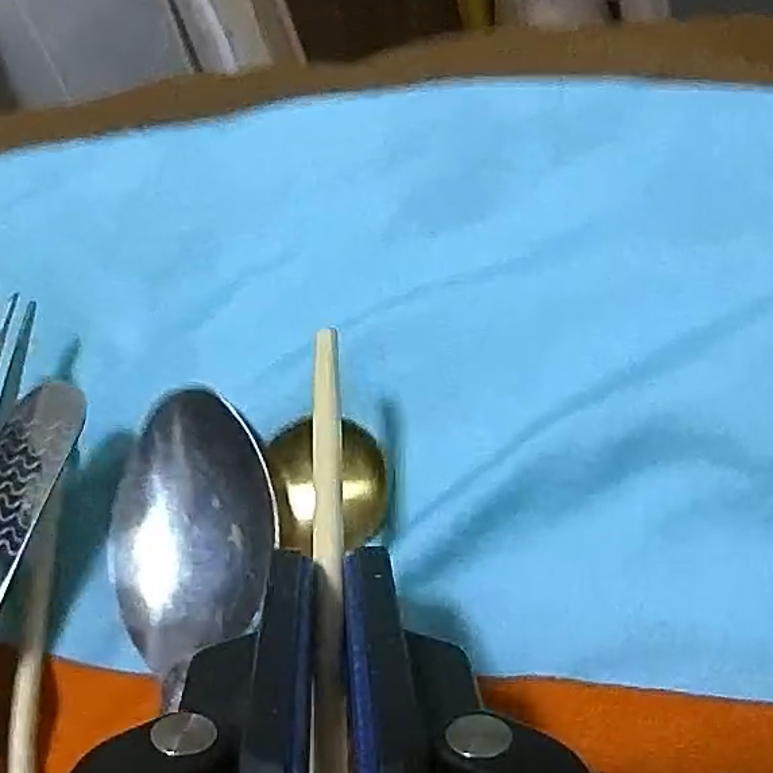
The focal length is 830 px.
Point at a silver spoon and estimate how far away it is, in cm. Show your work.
Pixel: (186, 520)
Opposite edges: (148, 671), (231, 406)
Span in the image = sqrt((231 - 148)**2 + (671 - 406)**2) = 278 px
Actual span ~ 5.4 cm
Distance = focal length * actual span / span in the image = 830 * 5.4 / 278 = 16.1 cm
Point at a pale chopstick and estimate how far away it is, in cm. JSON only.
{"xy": [325, 428], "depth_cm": 14.7}
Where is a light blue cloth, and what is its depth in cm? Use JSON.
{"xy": [592, 293], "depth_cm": 16.3}
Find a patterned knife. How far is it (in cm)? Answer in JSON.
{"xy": [19, 479], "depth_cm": 16.0}
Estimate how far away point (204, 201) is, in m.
0.21
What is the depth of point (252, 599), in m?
0.14
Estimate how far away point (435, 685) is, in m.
0.09
